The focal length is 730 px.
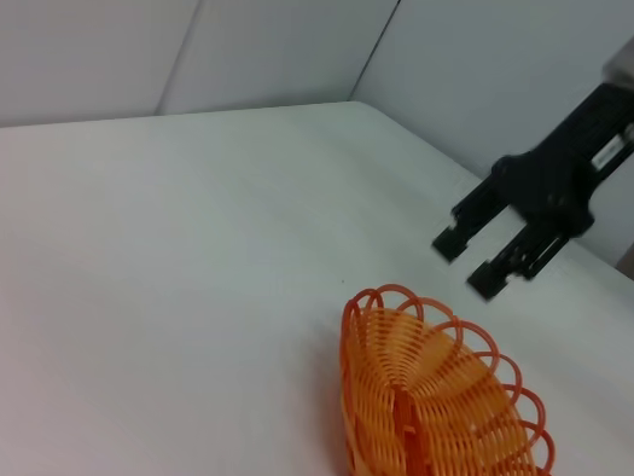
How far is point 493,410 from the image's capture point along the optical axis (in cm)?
41.3

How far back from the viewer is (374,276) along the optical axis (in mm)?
567

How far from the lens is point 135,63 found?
564 mm

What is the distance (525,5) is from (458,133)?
16.7cm

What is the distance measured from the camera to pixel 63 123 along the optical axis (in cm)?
54.5

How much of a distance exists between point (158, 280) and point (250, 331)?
62 millimetres

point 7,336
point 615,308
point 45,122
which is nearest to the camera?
point 7,336

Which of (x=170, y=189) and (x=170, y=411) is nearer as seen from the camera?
(x=170, y=411)

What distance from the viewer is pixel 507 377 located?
1.721ft

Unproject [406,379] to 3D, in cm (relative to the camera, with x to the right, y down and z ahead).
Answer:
(5.2, 8.2, 42.9)

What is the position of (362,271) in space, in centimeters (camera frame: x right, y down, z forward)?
(3.5, 2.6, 56.6)

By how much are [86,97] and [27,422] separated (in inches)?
11.49

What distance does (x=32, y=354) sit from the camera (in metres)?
0.351

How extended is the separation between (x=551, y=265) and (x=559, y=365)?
0.198 meters

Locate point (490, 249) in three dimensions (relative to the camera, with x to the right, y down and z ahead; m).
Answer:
(0.171, 0.011, 0.724)

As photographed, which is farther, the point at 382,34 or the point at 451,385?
the point at 382,34

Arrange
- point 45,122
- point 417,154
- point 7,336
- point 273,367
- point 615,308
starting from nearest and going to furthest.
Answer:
point 7,336
point 273,367
point 45,122
point 615,308
point 417,154

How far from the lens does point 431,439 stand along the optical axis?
0.401 meters

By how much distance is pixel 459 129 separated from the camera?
906 mm

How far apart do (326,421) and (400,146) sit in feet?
1.713

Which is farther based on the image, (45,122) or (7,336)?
(45,122)

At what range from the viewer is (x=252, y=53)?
69.2 centimetres

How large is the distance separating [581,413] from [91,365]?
1.152 feet
